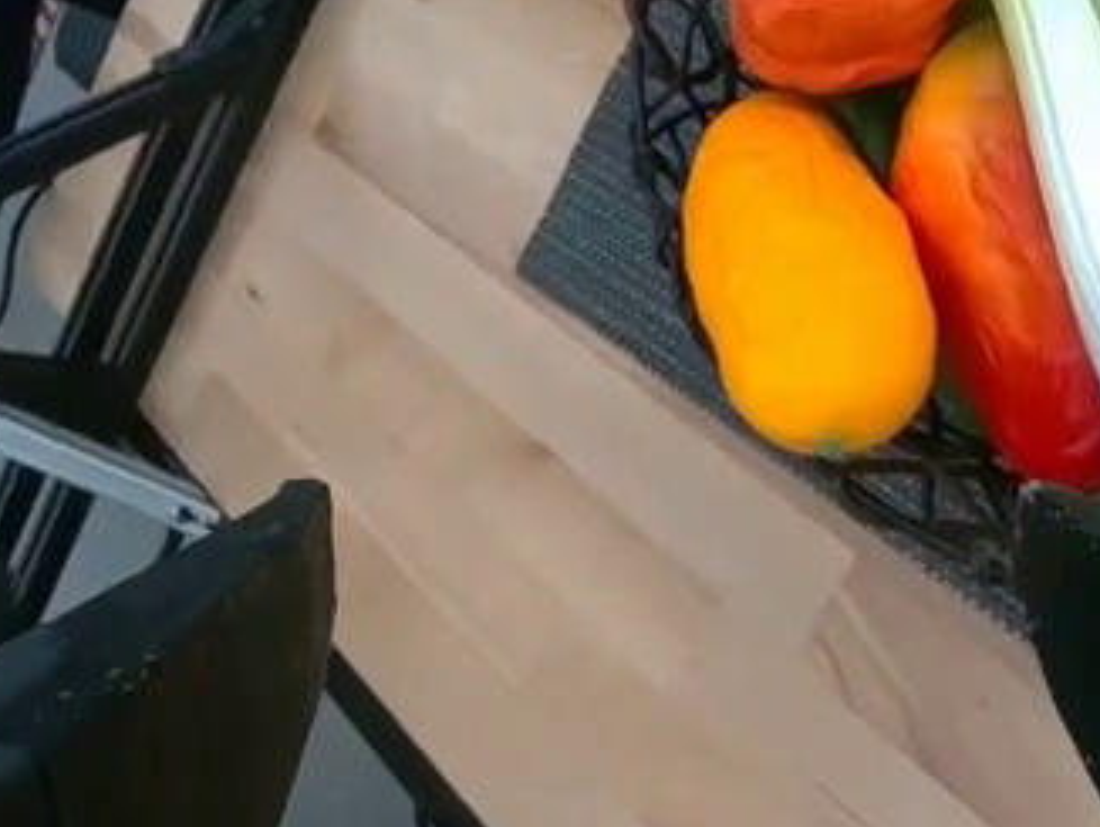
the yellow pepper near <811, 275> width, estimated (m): 0.057
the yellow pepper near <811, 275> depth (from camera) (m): 0.257
